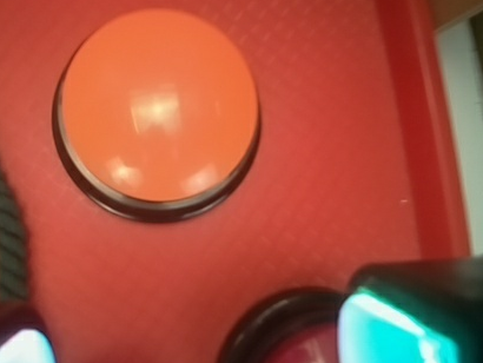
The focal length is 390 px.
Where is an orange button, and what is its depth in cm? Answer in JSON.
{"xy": [157, 109], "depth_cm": 13.7}
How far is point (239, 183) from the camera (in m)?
0.16
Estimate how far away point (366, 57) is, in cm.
18.9
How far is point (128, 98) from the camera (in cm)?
13.6
